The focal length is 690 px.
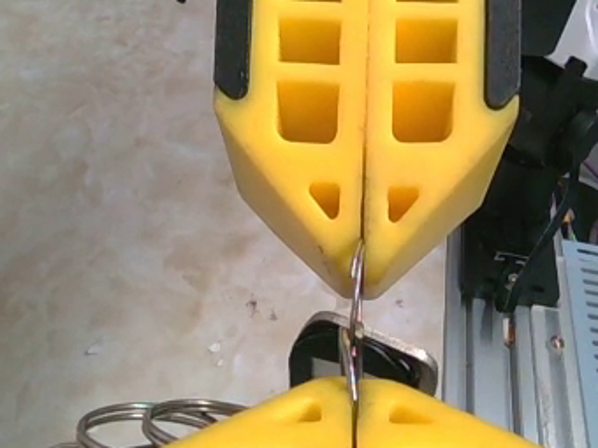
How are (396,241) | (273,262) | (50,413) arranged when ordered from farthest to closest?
(273,262) > (50,413) > (396,241)

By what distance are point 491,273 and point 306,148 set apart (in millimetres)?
403

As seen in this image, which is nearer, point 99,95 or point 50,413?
point 50,413

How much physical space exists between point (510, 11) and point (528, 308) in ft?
1.32

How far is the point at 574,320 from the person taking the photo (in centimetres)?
47.8

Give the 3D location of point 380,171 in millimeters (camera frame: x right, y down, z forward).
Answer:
(13, -8, 109)

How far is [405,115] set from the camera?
0.382 feet

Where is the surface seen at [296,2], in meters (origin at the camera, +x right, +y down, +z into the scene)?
(0.000, -0.037, 0.113)

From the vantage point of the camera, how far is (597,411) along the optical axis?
16.98 inches

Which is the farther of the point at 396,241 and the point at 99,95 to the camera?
the point at 99,95

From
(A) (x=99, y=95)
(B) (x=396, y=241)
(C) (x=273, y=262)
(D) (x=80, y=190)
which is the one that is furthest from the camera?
(A) (x=99, y=95)

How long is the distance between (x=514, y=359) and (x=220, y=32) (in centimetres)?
39.4

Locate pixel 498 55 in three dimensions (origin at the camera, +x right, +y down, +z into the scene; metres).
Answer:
(0.033, -0.028, 0.111)

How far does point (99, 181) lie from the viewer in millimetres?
537

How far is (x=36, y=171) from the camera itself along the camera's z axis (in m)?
0.54

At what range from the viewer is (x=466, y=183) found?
0.370ft

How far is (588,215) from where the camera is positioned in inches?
21.62

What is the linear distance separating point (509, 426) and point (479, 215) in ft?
0.53

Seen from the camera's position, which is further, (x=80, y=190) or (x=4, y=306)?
(x=80, y=190)

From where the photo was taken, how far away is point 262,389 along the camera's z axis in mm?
429

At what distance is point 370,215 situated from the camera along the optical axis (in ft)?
0.36

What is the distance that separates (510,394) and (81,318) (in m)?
0.28

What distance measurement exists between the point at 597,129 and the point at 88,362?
1.168ft
